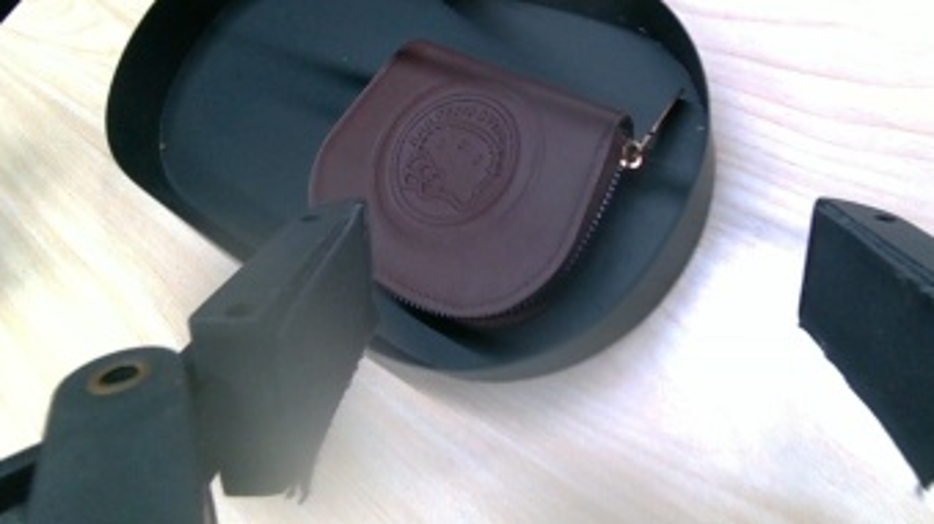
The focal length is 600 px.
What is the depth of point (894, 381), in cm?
7.9
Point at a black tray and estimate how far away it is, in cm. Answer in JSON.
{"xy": [274, 28], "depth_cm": 30.8}
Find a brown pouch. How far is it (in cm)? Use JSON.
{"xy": [480, 158], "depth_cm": 19.8}
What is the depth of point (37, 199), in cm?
32.3
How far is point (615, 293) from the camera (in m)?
0.192
